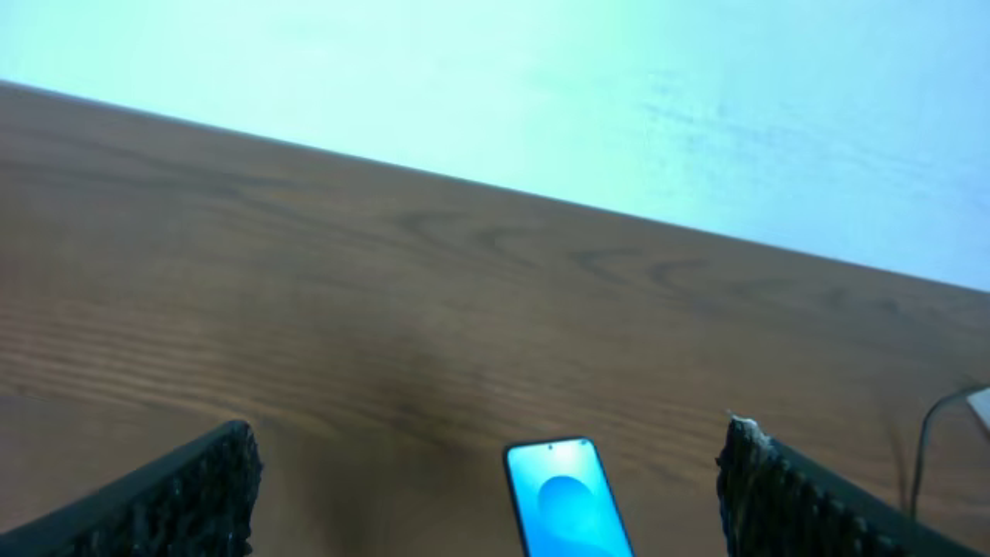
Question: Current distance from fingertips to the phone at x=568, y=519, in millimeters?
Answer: 294 mm

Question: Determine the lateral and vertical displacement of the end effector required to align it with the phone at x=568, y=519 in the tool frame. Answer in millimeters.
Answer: 49 mm right / 234 mm down

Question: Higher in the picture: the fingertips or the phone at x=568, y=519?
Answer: the fingertips

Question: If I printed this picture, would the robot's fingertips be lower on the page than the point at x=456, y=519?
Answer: no

